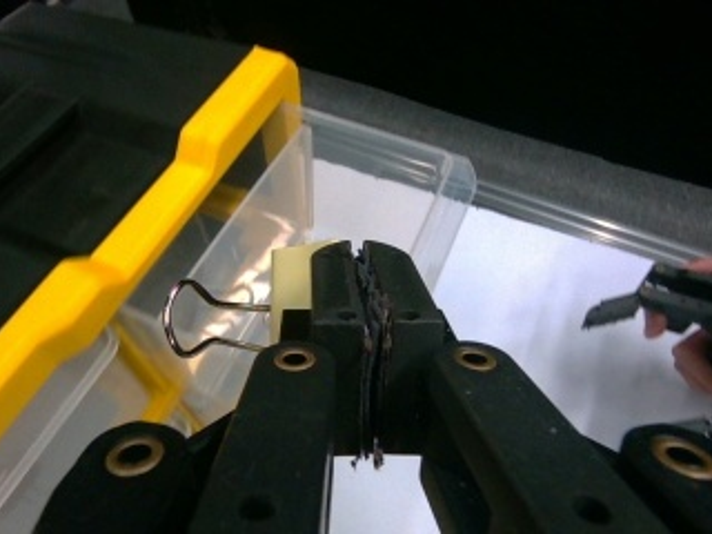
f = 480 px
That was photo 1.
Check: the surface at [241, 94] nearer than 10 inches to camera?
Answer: yep
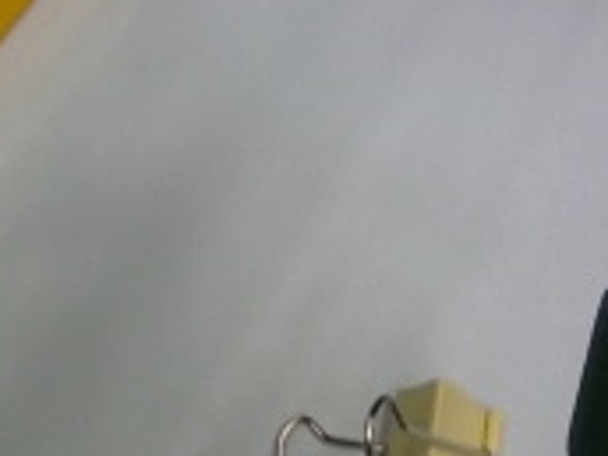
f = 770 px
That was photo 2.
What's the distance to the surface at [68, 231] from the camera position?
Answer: roughly 9.1 inches
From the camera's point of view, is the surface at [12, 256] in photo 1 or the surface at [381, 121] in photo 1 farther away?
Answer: the surface at [381, 121] in photo 1
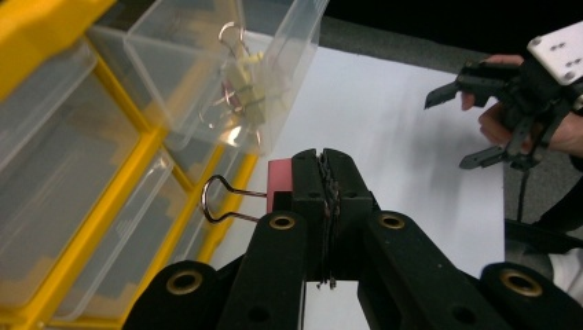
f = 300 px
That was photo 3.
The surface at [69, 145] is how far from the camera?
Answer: roughly 5.8 inches
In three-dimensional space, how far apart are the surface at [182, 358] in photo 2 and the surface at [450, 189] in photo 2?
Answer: roughly 3.9 inches
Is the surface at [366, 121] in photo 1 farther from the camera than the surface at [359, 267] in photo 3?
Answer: yep
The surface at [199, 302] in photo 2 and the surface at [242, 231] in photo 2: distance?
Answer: roughly 1.0 inches
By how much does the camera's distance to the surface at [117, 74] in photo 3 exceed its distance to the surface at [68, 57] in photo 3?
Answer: roughly 1.1 inches
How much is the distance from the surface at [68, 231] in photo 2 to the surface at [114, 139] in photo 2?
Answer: roughly 1.4 inches
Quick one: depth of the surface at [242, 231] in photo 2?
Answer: roughly 9.4 inches
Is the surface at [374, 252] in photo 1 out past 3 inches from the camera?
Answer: yep
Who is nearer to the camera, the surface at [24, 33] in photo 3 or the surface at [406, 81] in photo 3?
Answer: the surface at [24, 33] in photo 3
